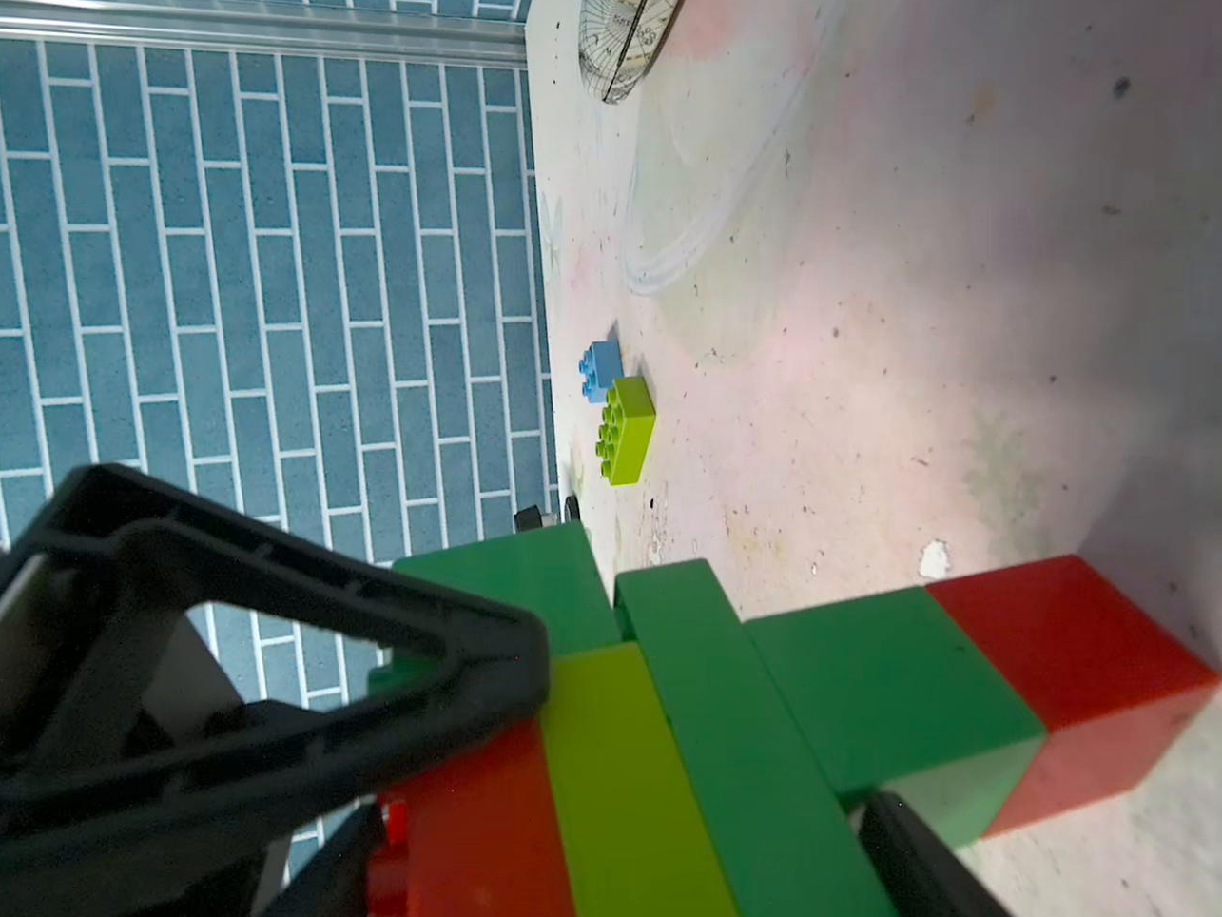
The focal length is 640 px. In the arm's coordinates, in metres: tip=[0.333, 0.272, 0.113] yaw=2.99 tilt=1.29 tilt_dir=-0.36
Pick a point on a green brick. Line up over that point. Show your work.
Green brick: at (810, 897)
Spot straight below the gripper: (618, 820)
Error right in the image ≈ 0.024 m
Error up in the image ≈ 0.007 m, after correcting for the viewing angle (in raw pixels, the point is below the landing spot)
Image right, in the arm's axes = (cos(yaw), sin(yaw)) = (cos(2.99), sin(2.99)) = (-0.989, 0.151)
Image up, in the arm's axes = (-sin(yaw), cos(yaw)) = (-0.151, -0.989)
Move = error right × image right + error up × image up = 0.024 × (-0.989, 0.151) + 0.007 × (-0.151, -0.989) = (-0.025, -0.003) m
Target = tip + move = (0.333, 0.272) + (-0.025, -0.003) = (0.308, 0.269) m
Length of the move = √((-0.025)² + (-0.003)²) = 0.025 m
Lined up to begin with (within 0.02 m)? 0.025 ≥ 0.02, so no
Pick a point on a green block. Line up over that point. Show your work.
Green block: at (912, 718)
Spot straight below the gripper: (618, 820)
Error right in the image ≈ 0.006 m
Error up in the image ≈ 0.011 m
Image right, in the arm's axes = (cos(yaw), sin(yaw)) = (cos(2.99), sin(2.99)) = (-0.989, 0.151)
Image up, in the arm's axes = (-sin(yaw), cos(yaw)) = (-0.151, -0.989)
Move = error right × image right + error up × image up = 0.006 × (-0.989, 0.151) + 0.011 × (-0.151, -0.989) = (-0.008, -0.010) m
Target = tip + move = (0.333, 0.272) + (-0.008, -0.010) = (0.325, 0.262) m
Length of the move = √((-0.008)² + (-0.010)²) = 0.013 m
Lined up to begin with (within 0.02 m)? 0.013 < 0.02, so yes
